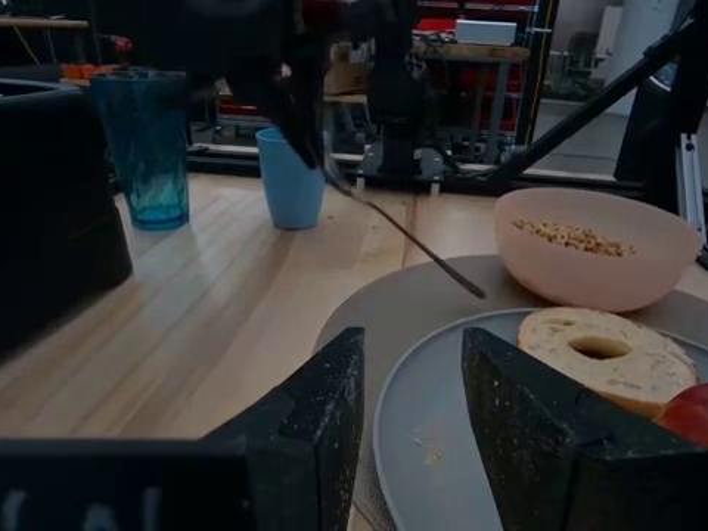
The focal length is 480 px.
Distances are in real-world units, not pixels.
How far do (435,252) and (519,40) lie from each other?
2145 millimetres

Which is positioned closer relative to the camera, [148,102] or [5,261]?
[5,261]

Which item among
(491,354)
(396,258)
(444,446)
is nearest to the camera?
(491,354)

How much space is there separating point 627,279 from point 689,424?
20.1cm

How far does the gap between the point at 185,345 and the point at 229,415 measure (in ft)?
0.272

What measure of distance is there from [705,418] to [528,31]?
3.589 metres

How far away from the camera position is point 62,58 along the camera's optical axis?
343.7cm

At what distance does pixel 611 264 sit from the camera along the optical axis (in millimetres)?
345

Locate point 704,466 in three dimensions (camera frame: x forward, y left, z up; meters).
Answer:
(0.038, -0.029, -0.017)

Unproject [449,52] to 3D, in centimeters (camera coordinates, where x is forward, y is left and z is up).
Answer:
(214.9, -43.3, 96.6)

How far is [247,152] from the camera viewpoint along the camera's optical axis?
31.05 inches

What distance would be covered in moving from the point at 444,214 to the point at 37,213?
1.409 ft

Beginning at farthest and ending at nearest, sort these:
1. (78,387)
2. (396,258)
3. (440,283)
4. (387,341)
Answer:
1. (396,258)
2. (440,283)
3. (387,341)
4. (78,387)

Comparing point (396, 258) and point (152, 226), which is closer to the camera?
point (396, 258)

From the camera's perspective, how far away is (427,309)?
1.304 ft

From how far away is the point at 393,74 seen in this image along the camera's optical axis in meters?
0.615

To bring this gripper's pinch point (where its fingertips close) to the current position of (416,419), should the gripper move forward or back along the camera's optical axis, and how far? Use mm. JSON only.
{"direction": "forward", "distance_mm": 168}

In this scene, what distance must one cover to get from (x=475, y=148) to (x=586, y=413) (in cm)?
290.5

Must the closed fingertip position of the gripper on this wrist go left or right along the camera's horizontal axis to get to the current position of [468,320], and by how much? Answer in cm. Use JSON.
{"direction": "right", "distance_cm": 6.9}

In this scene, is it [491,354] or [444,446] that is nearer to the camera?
[491,354]

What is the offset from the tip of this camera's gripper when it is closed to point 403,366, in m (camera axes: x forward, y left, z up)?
(0.195, -0.016, -0.044)

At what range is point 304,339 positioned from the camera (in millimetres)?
357

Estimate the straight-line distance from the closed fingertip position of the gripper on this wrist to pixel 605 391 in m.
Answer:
0.225

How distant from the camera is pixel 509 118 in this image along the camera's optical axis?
132.29 inches

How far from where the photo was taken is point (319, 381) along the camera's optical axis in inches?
3.05

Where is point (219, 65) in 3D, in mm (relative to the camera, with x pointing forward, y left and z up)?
(311, 86, 128)

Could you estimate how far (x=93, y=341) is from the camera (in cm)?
35.0
